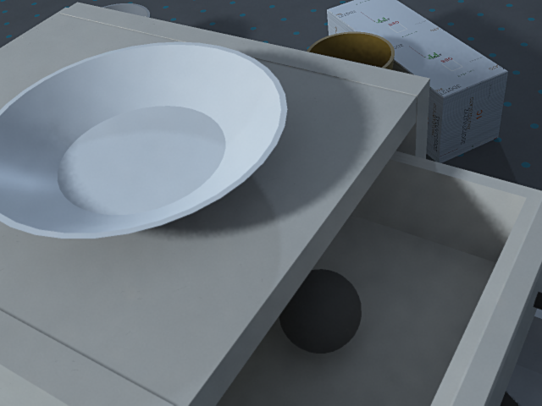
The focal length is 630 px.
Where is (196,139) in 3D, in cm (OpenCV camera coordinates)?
(-3.8, -3.2, 32.4)

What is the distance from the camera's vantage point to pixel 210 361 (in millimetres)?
232

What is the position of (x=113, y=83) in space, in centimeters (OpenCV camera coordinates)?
(-8.7, -6.7, 35.5)

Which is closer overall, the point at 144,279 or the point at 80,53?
the point at 144,279

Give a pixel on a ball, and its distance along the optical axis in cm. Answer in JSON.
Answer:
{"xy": [322, 313], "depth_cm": 30.1}

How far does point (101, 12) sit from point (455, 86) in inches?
11.73

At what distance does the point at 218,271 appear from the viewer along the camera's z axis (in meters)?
0.26

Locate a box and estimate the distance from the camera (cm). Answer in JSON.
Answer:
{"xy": [448, 67], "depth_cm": 56.6}

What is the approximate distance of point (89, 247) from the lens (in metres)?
0.28

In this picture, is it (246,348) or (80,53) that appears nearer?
(246,348)

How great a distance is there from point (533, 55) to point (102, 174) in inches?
22.11

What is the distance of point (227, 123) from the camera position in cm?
32.7

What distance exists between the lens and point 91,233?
254mm

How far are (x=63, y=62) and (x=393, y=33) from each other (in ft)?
1.12

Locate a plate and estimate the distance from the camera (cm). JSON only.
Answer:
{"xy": [127, 139], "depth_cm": 33.1}

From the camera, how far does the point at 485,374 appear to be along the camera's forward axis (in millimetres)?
234

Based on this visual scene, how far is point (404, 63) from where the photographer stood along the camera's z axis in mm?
580

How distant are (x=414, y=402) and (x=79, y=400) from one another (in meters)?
0.16

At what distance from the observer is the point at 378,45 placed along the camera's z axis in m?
0.58
